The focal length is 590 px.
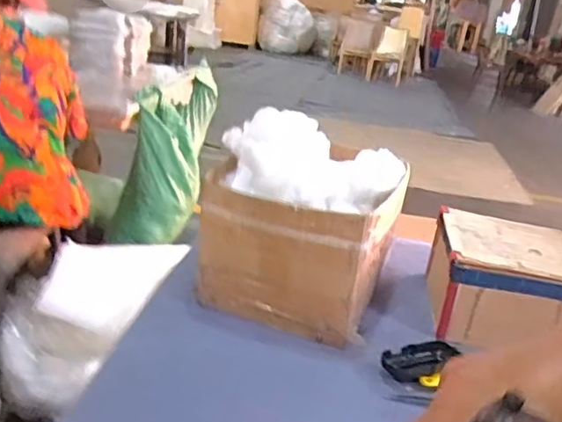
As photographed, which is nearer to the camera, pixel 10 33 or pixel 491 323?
pixel 491 323

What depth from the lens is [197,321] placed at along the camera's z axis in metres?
0.834

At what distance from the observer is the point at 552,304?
0.793 metres

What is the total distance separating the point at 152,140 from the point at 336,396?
1633mm

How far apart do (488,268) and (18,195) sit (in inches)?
53.25

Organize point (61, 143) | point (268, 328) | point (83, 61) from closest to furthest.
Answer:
point (268, 328) < point (61, 143) < point (83, 61)

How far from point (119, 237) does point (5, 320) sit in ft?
2.532

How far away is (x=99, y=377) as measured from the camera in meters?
0.678

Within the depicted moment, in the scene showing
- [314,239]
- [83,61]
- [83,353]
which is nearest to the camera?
[314,239]

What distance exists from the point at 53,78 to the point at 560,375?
1674 mm

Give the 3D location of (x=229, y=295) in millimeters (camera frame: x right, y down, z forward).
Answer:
(-72, 120, 834)

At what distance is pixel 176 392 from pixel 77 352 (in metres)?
0.960

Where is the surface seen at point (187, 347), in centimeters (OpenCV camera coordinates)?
(-12.1, 17.8, 76.4)

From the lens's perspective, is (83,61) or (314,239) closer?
(314,239)

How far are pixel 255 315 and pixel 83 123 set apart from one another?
129.4 centimetres

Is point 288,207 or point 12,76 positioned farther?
point 12,76

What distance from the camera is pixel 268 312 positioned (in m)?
0.821

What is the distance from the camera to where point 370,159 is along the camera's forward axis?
2.824ft

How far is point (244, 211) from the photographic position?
777 millimetres

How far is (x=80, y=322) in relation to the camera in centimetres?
156.7

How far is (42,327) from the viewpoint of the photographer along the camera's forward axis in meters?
1.551

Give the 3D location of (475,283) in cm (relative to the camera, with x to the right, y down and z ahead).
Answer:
(27.0, 10.1, 80.8)

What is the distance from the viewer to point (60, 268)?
1.628m
